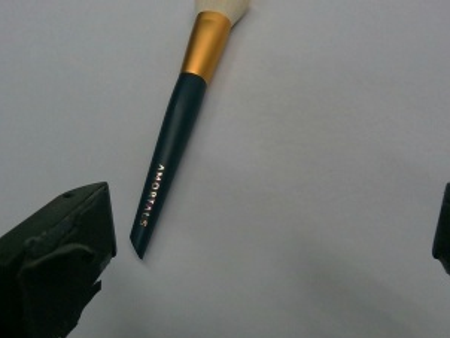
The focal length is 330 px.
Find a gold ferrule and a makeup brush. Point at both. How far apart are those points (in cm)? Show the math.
Gold ferrule: pixel (210, 30), depth ≈ 19.0 cm
Makeup brush: pixel (206, 49), depth ≈ 18.6 cm
Offset across the image ≈ 1.3 cm
Depth offset = 19.0 - 18.6 = 0.4 cm
Total distance = √(offset across the image² + depth offset²) = √(1.3² + 0.4²) = 1.4 cm
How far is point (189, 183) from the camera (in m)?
0.172
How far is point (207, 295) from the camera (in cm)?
15.1
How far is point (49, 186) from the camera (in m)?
0.180
